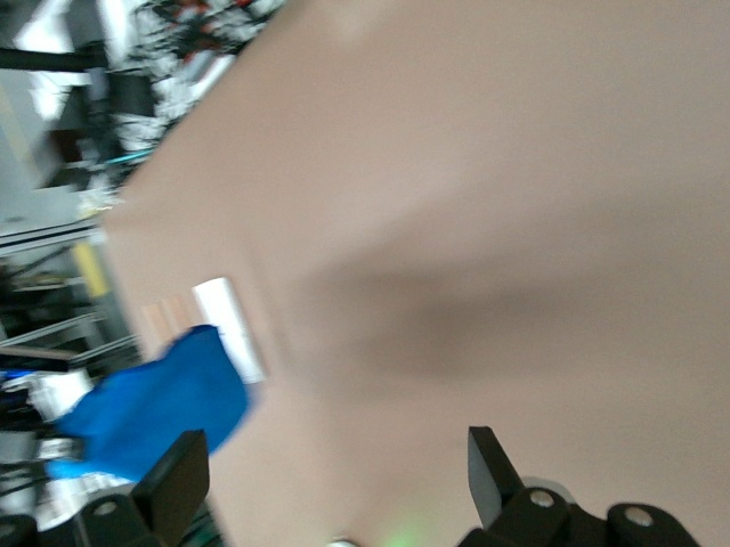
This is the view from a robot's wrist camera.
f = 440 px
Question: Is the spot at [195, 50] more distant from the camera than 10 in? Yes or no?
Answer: Yes

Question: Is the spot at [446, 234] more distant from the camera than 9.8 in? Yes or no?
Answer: Yes

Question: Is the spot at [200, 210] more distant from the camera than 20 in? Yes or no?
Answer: Yes

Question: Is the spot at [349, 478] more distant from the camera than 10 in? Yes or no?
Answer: Yes

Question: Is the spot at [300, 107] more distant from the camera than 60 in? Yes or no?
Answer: No

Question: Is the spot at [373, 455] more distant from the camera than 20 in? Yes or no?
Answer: Yes

